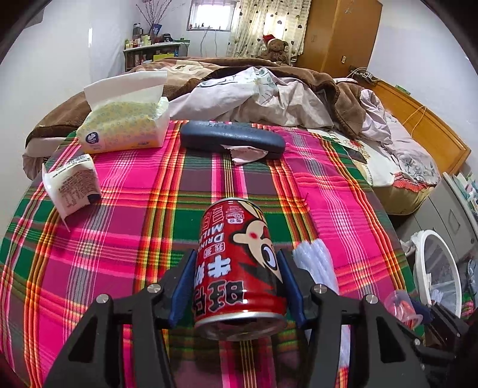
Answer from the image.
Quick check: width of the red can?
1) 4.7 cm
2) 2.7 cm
1
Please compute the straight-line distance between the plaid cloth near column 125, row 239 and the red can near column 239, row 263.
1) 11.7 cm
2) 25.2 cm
1
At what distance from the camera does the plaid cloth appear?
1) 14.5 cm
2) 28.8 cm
1
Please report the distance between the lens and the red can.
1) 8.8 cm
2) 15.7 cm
1
